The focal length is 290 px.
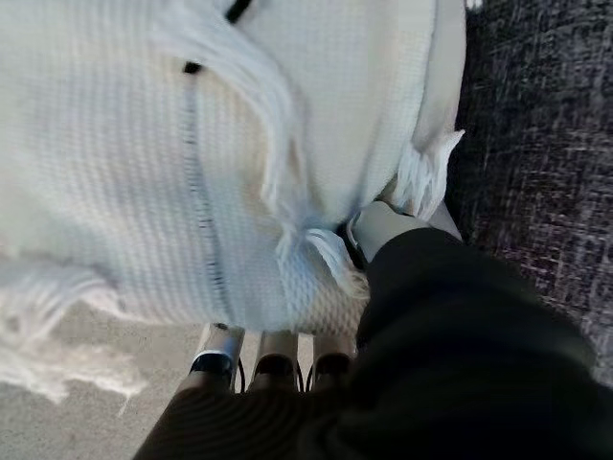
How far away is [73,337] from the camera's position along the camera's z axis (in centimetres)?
34.4

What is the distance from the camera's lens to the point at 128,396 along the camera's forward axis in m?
0.37

